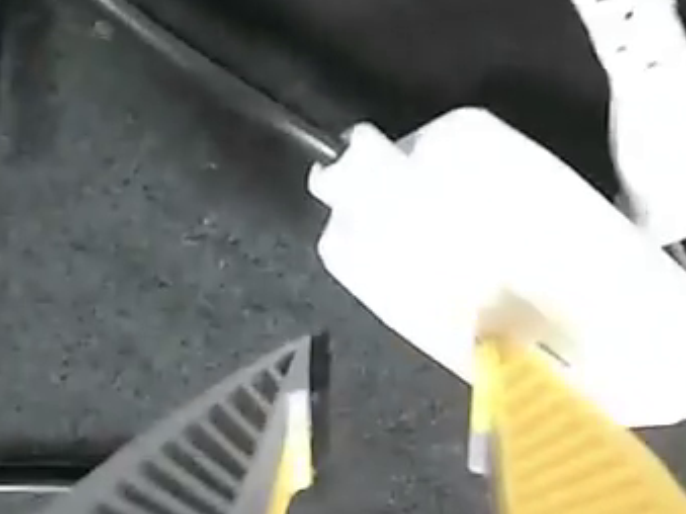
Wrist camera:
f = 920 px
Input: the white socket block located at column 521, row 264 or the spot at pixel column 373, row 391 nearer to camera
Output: white socket block located at column 521, row 264
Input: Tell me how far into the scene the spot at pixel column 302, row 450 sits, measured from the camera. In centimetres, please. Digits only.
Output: 12.1
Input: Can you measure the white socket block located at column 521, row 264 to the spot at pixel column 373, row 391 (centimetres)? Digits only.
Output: 4.8
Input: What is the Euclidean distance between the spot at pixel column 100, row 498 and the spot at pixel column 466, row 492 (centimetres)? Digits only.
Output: 10.2
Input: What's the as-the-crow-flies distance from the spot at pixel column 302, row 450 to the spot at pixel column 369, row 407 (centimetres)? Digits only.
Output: 4.9
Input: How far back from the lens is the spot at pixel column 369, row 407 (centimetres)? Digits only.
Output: 16.9
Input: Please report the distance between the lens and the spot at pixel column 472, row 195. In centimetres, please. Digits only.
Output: 12.5
